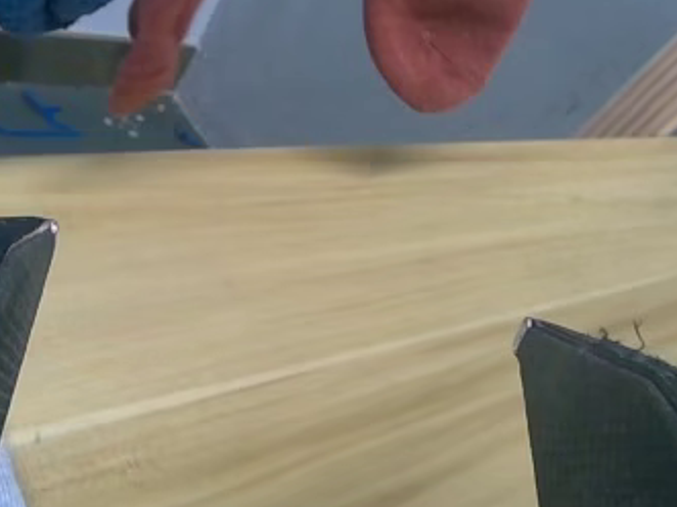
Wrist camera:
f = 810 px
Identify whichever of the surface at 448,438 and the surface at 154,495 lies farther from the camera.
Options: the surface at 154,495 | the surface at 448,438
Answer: the surface at 448,438
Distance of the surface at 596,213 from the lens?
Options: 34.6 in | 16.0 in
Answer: 16.0 in
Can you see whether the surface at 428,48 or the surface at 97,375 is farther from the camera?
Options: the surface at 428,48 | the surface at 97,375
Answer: the surface at 428,48
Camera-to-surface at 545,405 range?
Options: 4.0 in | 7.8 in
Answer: 4.0 in
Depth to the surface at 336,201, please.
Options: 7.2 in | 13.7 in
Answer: 13.7 in
